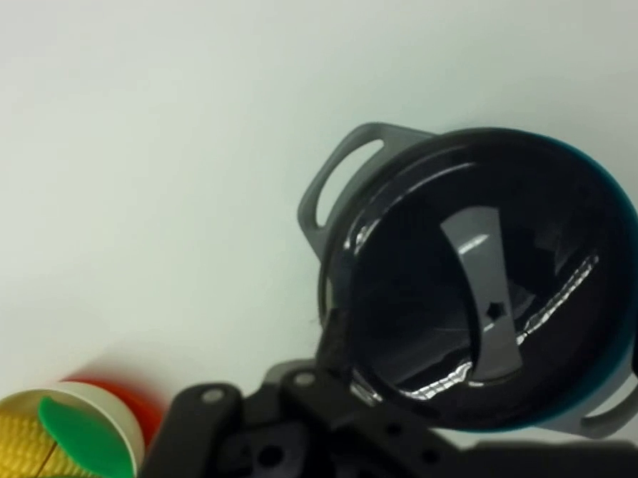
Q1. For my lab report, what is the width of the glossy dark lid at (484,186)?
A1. 10.9 centimeters

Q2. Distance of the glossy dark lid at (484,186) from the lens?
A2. 17.1 centimeters

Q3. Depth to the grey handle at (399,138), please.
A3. 17.3 centimeters

